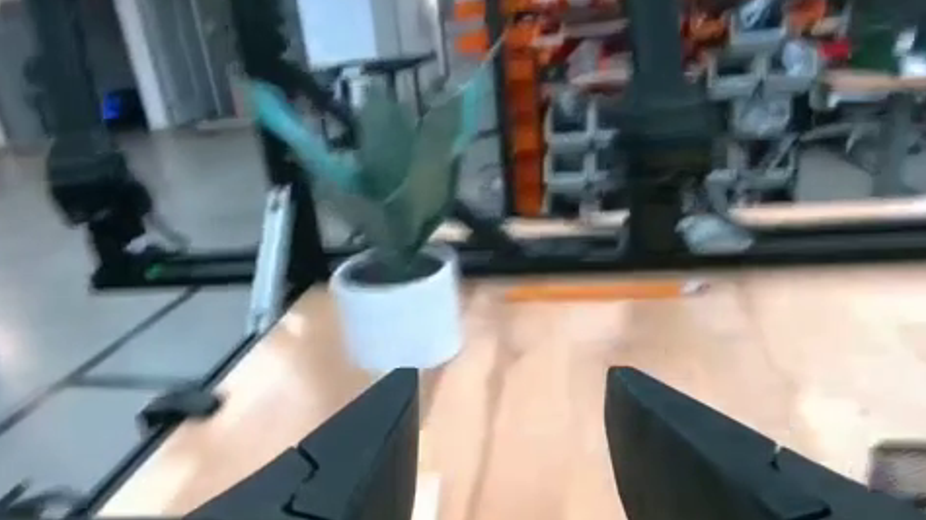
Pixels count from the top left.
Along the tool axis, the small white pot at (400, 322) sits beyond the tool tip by 33.2 cm.
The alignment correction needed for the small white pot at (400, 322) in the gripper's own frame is 4.7 cm to the left and 13.4 cm down.
